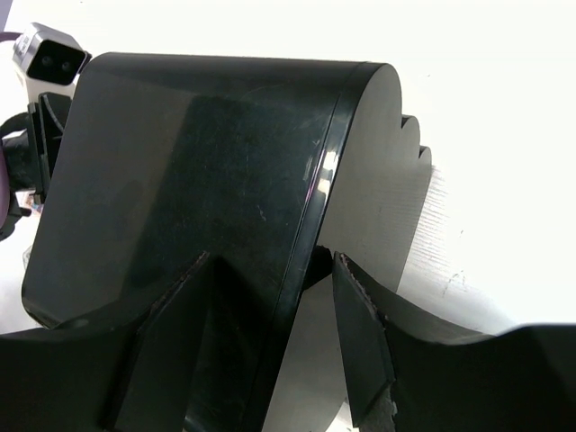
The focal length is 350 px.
depth to the point at (237, 348) (m): 0.135
the point at (19, 56) / the point at (35, 166) distance (m): 0.099
the point at (90, 197) vs the point at (35, 166) farther: point at (35, 166)
estimated depth of the point at (155, 31) (m): 0.470
the point at (310, 297) distance from viewpoint (m): 0.134
distance camera to the point at (492, 53) (m): 0.272
true distance the point at (492, 53) to the point at (237, 348) (m): 0.289
